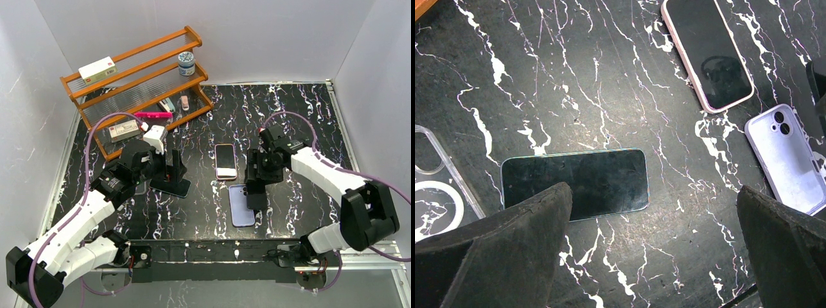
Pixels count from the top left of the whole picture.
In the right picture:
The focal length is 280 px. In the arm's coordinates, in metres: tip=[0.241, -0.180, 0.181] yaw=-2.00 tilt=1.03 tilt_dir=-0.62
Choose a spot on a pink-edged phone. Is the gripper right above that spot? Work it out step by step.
Pink-edged phone: pixel (707, 52)
Spot straight below the gripper: (611, 189)
Offset right in the picture ≈ 0.110 m
Offset up in the picture ≈ 0.168 m
Picture right, in the arm's axes = (cos(yaw), sin(yaw)) = (cos(-2.00), sin(-2.00)) = (-0.416, -0.909)
Picture up, in the arm's axes = (-sin(yaw), cos(yaw)) = (0.909, -0.416)
Move = offset right × picture right + offset up × picture up = 0.110 × (-0.416, -0.909) + 0.168 × (0.909, -0.416) = (0.107, -0.170) m
New position = tip + move = (0.241, -0.180) + (0.107, -0.170) = (0.348, -0.350) m
Distance to move = √(0.107² + (-0.170)²) = 0.201 m
Lined up (within 0.02 m)? 0.201 ≥ 0.02, so no
